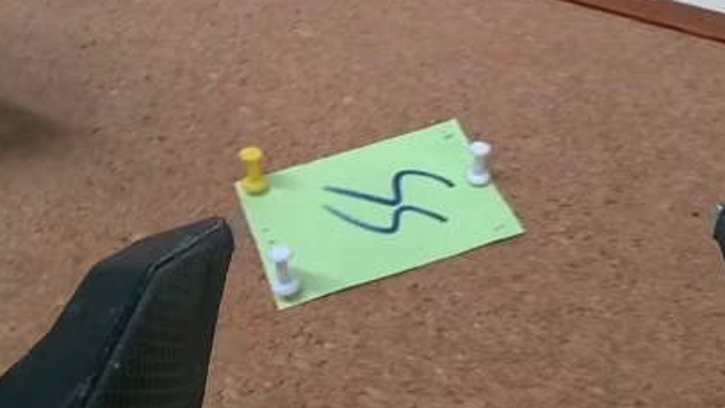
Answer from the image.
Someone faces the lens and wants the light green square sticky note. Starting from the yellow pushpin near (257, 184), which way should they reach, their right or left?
left
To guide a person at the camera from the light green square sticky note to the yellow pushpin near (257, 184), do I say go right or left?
left
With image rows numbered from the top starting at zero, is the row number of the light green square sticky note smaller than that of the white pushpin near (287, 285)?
yes
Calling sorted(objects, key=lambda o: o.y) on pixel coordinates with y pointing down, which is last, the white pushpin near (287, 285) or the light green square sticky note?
the white pushpin
